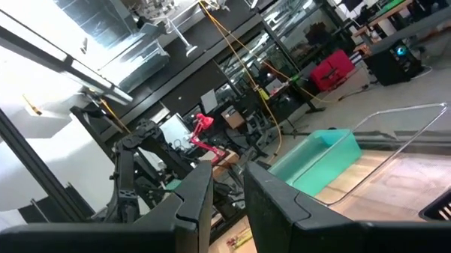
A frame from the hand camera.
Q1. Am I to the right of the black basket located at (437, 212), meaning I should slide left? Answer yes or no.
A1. no

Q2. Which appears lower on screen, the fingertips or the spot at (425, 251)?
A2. the spot at (425, 251)

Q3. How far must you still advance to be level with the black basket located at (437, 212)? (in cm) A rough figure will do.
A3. around 13 cm

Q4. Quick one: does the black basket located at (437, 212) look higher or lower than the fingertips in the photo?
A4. lower

